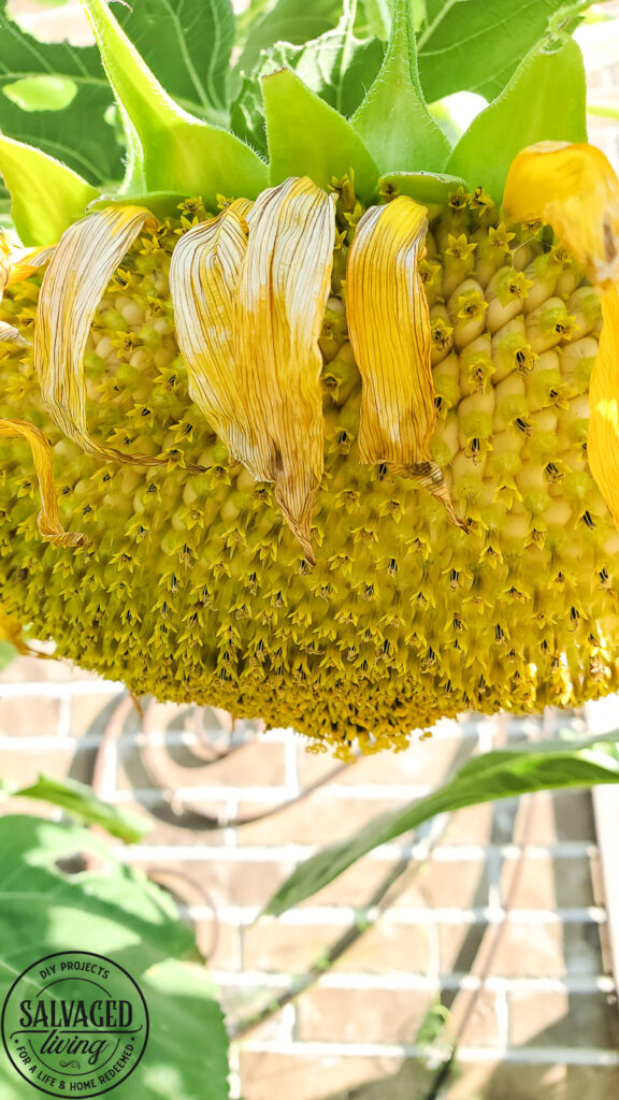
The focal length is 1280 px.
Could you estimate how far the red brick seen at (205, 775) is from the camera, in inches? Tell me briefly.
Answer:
The estimated depth of the red brick seen at (205, 775) from the camera is 61.3 in.
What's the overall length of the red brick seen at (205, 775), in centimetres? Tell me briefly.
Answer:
The maximum extent of the red brick seen at (205, 775) is roughly 19.5 cm.
